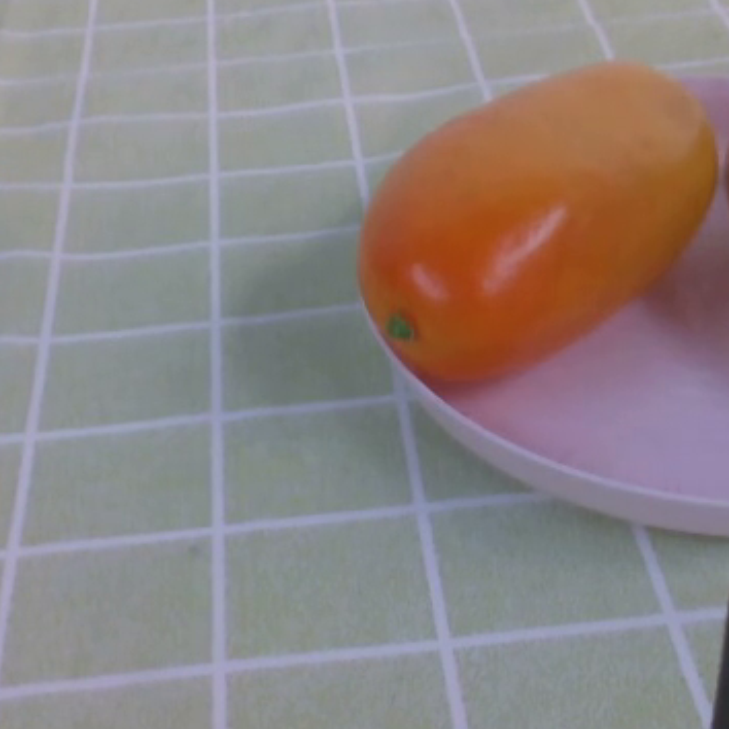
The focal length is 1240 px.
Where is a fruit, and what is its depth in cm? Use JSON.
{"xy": [542, 209], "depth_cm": 28.7}
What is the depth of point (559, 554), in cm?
28.0
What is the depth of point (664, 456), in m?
0.298
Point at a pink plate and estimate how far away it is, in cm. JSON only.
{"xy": [703, 414], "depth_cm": 30.7}
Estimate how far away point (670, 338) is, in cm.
33.0
